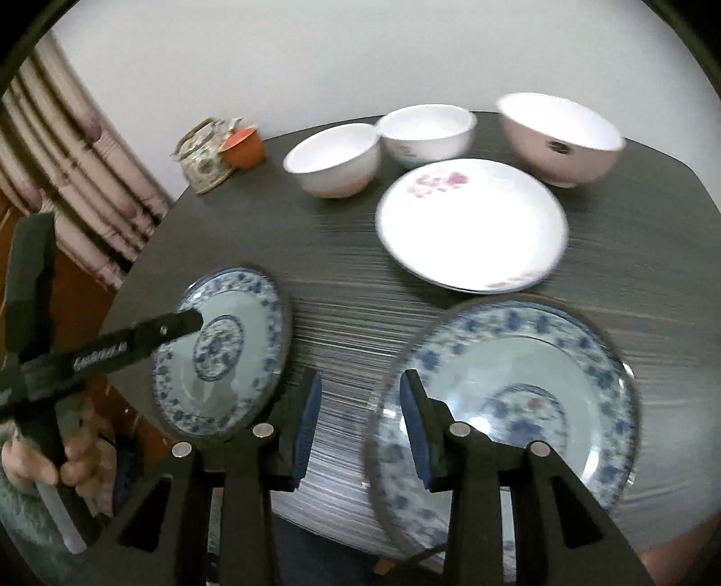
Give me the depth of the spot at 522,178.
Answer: Roughly 21.9cm.
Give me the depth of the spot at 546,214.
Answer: Roughly 19.7cm.
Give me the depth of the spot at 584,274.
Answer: Roughly 17.9cm.
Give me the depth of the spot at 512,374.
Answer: Roughly 16.1cm.
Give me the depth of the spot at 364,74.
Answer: Roughly 36.2cm.
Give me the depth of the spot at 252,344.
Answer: Roughly 23.7cm.
